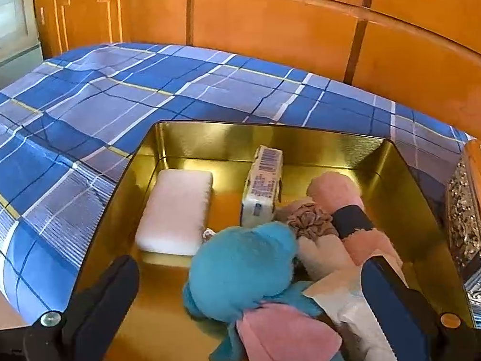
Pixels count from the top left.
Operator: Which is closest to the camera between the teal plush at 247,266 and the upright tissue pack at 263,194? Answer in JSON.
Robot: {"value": "teal plush"}
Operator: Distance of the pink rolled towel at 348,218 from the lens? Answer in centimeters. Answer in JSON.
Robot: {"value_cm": 24.4}
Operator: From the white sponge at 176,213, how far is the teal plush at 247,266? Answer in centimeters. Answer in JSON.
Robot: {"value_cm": 10.0}
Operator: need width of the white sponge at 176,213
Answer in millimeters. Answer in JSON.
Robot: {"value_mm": 57}
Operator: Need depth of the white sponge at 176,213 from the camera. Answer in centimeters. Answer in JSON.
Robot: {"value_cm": 24.9}
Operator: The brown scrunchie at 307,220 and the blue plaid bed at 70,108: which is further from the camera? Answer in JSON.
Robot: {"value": "blue plaid bed"}
